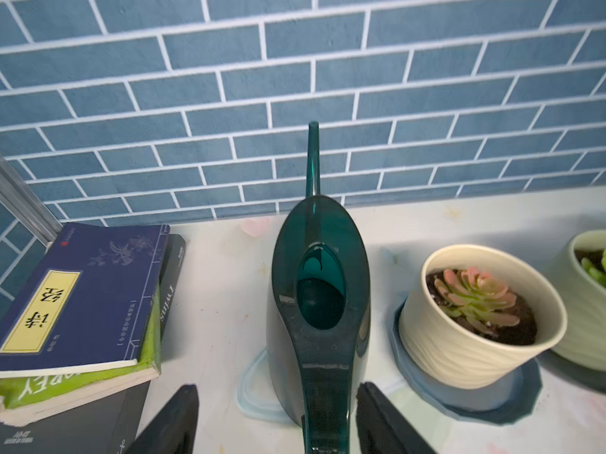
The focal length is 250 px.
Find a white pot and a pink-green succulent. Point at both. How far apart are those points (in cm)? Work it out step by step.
White pot: at (465, 360), depth ~ 21.7 cm
Pink-green succulent: at (475, 295), depth ~ 22.6 cm
Difference in the image plane ~ 5.2 cm
Depth difference = 22.6 - 21.7 = 0.9 cm
Straight-line distance = sqrt(difference in the image plane**2 + depth difference**2) = sqrt(5.2**2 + 0.9**2) = 5.3 cm
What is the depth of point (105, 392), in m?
0.244
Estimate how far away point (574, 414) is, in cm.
24.0
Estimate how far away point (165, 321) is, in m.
0.328
